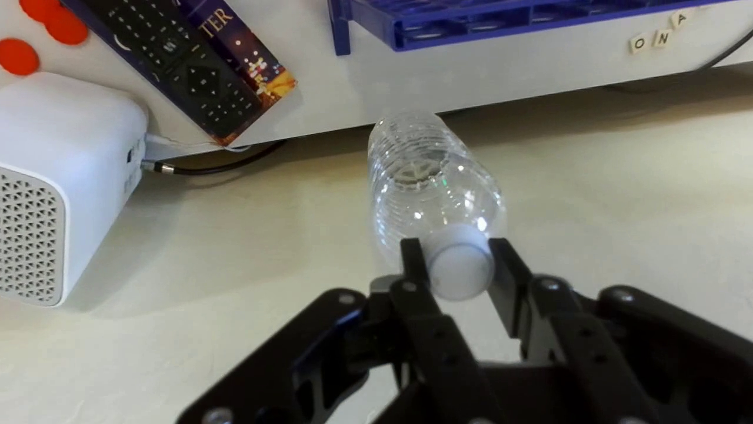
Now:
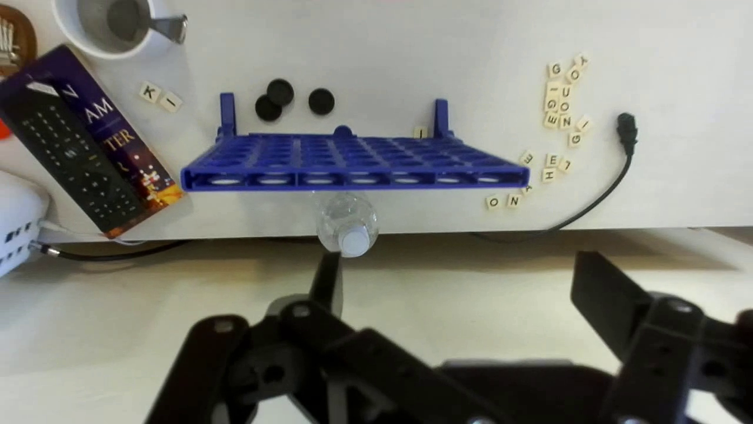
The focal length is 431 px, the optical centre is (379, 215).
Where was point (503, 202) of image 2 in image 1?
[650, 42]
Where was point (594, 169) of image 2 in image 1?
out of view
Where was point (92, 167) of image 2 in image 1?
[197, 60]
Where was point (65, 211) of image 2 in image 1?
[165, 122]
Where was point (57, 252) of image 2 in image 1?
[172, 168]
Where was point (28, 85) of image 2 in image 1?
out of view
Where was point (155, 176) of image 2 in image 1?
[262, 64]
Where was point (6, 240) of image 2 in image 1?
[127, 161]
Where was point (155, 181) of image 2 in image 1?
[263, 70]
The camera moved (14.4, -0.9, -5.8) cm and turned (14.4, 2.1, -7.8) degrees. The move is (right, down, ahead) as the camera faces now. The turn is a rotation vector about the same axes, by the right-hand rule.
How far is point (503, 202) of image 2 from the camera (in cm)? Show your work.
Same point in image 1: (650, 42)
Lens distortion: small
Corrected for the turn = (650, 42) rotated by (-14.4, -2.1, 7.8) degrees = (627, 194)
Parallax in x = 627 − 503 = 124 px
Pixels from centre = 627 − 379 = 248 px
Depth = (focal length × move right − pixels from centre × move ahead) / parallax = (431 × 14.4 − 248 × (-5.8)) / 124 = (6206.4 − (-1438.4)) / 124 = 7644.8 / 124 = 61.7 cm
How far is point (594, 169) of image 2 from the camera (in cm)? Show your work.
Same point in image 1: out of view, so can't triangulate
Estimated depth ≈ 62.7 cm
